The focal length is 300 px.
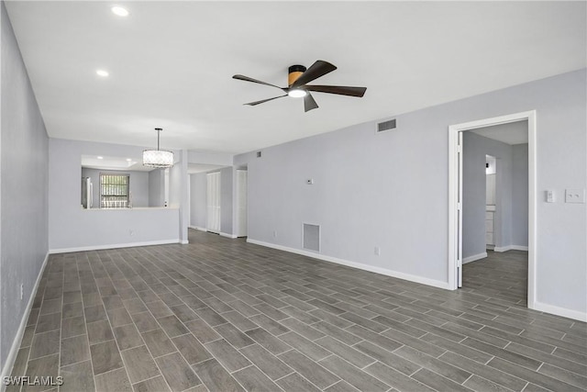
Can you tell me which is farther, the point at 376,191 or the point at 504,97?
the point at 376,191

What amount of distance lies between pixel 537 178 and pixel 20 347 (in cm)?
514

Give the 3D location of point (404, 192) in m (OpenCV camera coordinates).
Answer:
(1.68, -0.06, 4.50)

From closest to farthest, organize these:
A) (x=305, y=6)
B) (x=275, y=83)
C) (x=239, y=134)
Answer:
(x=305, y=6)
(x=275, y=83)
(x=239, y=134)

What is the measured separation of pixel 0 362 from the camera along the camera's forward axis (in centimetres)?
187

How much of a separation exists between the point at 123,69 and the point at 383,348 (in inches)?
140

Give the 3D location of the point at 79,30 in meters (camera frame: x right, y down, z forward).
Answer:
(-1.67, -1.29, 2.33)

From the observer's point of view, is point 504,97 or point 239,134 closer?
point 504,97

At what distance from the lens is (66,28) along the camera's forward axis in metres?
2.31

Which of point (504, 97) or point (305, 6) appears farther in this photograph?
point (504, 97)

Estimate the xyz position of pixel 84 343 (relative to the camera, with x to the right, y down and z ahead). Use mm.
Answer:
(-1751, 1239, 2504)

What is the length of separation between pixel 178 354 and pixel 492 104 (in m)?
4.24

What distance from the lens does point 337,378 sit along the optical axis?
203cm

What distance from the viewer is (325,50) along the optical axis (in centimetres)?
262

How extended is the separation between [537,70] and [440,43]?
1.33m

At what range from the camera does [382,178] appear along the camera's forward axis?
4.80 meters

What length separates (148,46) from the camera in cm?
256

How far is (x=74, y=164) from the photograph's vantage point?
660 centimetres

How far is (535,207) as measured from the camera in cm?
328

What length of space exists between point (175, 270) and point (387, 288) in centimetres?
338

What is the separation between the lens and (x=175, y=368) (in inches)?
84.1

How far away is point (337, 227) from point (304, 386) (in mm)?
3802

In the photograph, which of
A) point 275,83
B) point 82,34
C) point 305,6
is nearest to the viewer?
point 305,6
